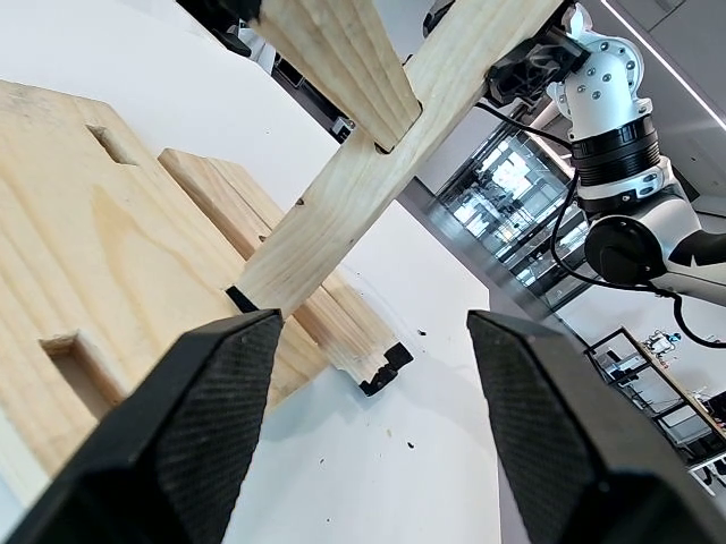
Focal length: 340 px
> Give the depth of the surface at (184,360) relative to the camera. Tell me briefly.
Roughly 6.5 centimetres from the viewpoint.
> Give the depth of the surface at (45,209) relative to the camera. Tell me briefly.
Roughly 15.5 centimetres from the viewpoint.
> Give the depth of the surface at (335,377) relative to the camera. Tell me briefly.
Roughly 24.5 centimetres from the viewpoint.
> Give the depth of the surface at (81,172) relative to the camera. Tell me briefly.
Roughly 18.3 centimetres from the viewpoint.
